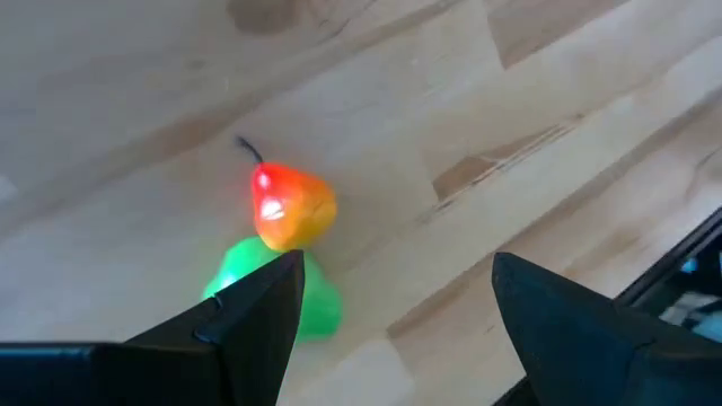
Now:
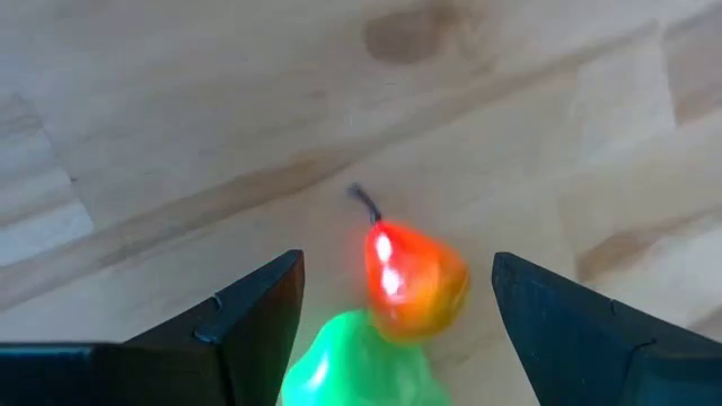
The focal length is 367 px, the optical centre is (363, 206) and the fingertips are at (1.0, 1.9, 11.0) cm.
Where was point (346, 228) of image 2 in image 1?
[237, 171]
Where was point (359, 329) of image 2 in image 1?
[258, 251]
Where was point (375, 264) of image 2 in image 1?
[257, 195]
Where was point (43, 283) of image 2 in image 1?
out of view
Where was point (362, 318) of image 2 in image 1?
[258, 241]
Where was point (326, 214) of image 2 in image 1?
[218, 162]
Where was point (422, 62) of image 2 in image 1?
[282, 31]
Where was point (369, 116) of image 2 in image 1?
[243, 80]
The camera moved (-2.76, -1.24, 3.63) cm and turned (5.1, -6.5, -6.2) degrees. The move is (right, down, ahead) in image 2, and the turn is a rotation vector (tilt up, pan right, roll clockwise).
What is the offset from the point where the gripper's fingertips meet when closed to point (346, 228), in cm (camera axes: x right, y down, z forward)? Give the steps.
In image 1: (237, 171)
Lens distortion: small
With the camera's turn undone = (237, 171) rotated by (-5.1, 6.5, 6.2) degrees = (285, 194)
Disparity in x = 285 − 346 = -61 px
Pixels from centre = 285 − 363 = -78 px
Depth = (focal length × move right − pixels from centre × move ahead) / disparity = (367 × (-2.76) − (-78) × 3.63) / (-61) = (-1012.92 − (-283.14)) / (-61) = -729.78 / (-61) = 12.0 cm
Right of the camera = (x − centre x) × depth / focal length = (346 − 363) × 12.0 / 367 = -0.6 cm
Down from the camera = (y − centre y) × depth / focal length = (228 − 206) × 12.0 / 367 = 0.7 cm
From the fingertips = (right, down, depth) − fingertips = (-0.6, 0.7, 12.0) − (1.0, 1.9, 11.0) = (-1.6, -1.2, 1.0) cm
Between the fingers? maybe
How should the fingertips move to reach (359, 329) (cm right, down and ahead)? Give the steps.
In image 1: (258, 251)
Lens distortion: small
With the camera's turn undone = (258, 251) rotated by (-5.1, 6.5, 6.2) degrees = (295, 274)
Disparity in x = 295 − 359 = -64 px
Pixels from centre = 295 − 363 = -68 px
Depth = (focal length × move right − pixels from centre × move ahead) / disparity = (367 × (-2.76) − (-68) × 3.63) / (-64) = (-1012.92 − (-246.84)) / (-64) = -766.08 / (-64) = 12.0 cm
Right of the camera = (x − centre x) × depth / focal length = (359 − 363) × 12.0 / 367 = -0.1 cm
Down from the camera = (y − centre y) × depth / focal length = (329 − 206) × 12.0 / 367 = 4.0 cm
From the fingertips = (right, down, depth) − fingertips = (-0.1, 4.0, 12.0) − (1.0, 1.9, 11.0) = (-1.1, 2.1, 1.0) cm
Between the fingers? no
